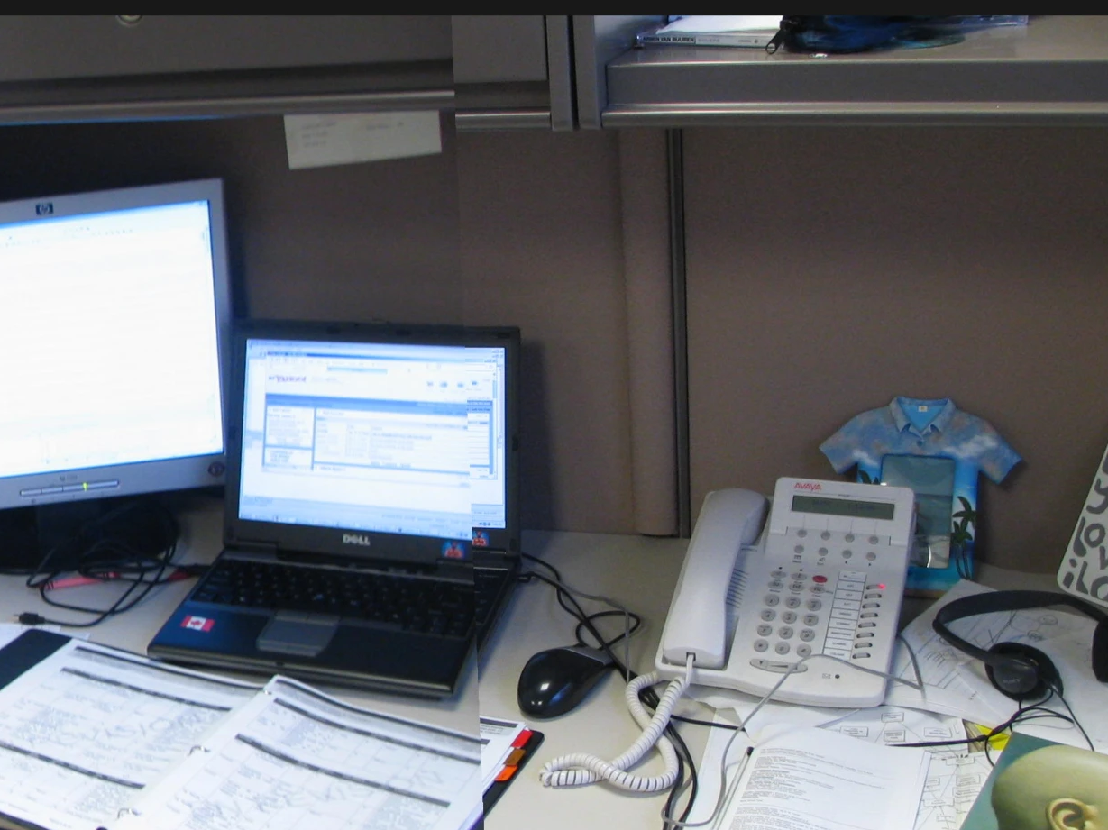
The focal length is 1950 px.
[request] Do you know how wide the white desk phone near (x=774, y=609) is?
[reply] About 0.21 meters.
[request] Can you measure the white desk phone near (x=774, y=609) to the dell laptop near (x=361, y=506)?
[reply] About 0.43 meters.
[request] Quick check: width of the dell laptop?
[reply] About 0.35 meters.
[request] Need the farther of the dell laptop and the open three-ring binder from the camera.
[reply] The dell laptop.
